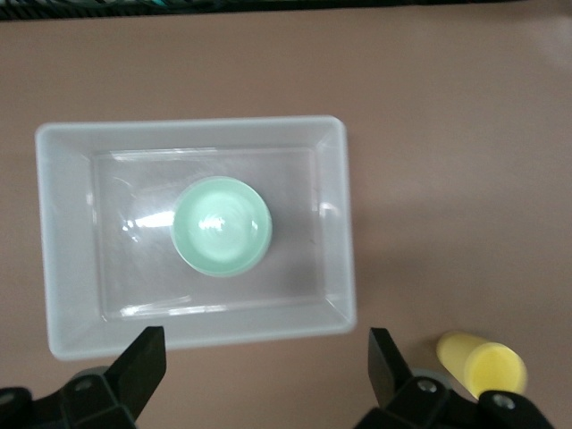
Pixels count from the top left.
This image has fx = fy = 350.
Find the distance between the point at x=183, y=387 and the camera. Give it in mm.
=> ~462 millimetres
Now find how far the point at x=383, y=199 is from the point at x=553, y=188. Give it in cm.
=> ~27.5 centimetres
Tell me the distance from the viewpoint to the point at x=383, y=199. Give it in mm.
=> ~496 millimetres
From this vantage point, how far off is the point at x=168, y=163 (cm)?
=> ~45.9 centimetres
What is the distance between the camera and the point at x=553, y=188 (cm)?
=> ~52.9 centimetres
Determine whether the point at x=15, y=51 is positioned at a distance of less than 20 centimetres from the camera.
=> no
